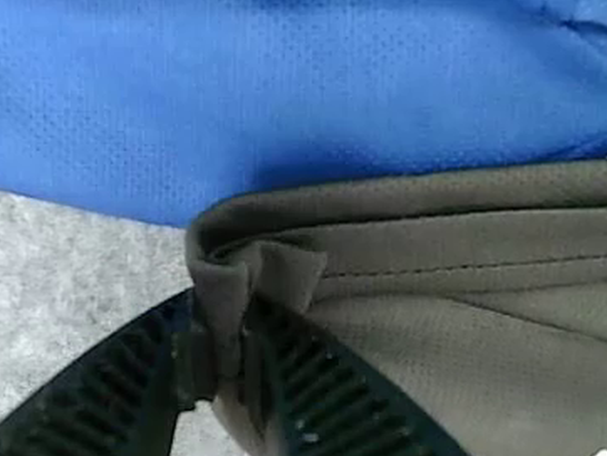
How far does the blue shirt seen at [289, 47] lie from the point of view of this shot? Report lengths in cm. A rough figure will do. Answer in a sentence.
The blue shirt seen at [289, 47] appears at a camera distance of 12cm.
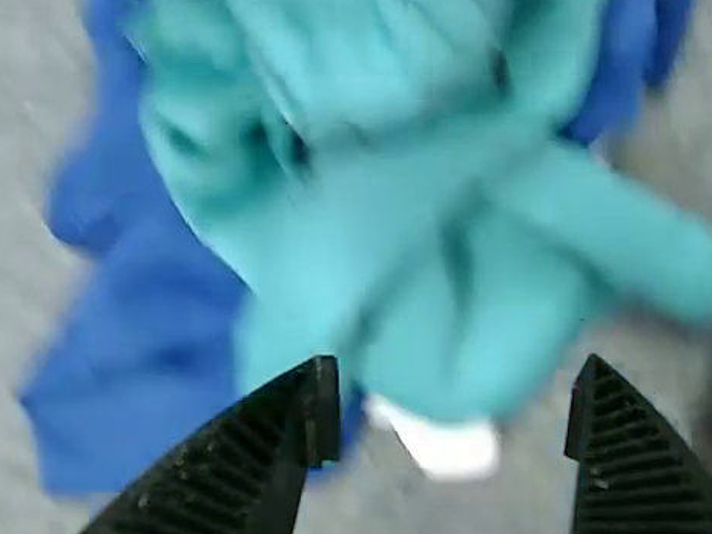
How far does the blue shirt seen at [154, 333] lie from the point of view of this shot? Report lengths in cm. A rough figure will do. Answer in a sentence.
The blue shirt seen at [154, 333] appears at a camera distance of 25cm.
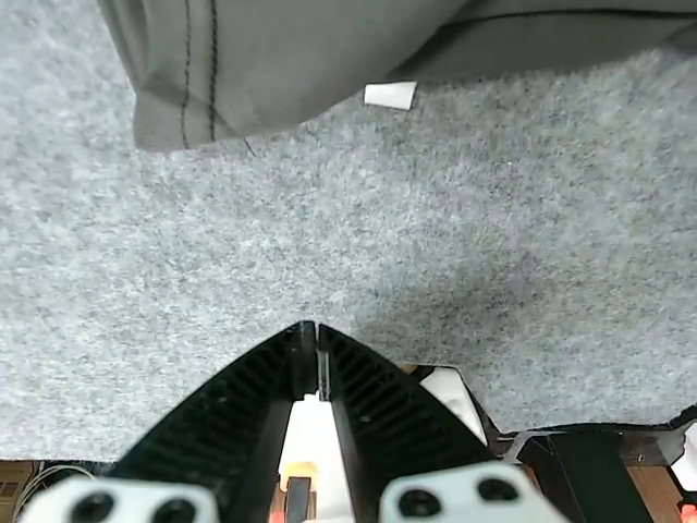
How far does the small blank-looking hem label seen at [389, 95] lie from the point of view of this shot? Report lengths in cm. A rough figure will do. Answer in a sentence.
The small blank-looking hem label seen at [389, 95] appears at a camera distance of 15cm.
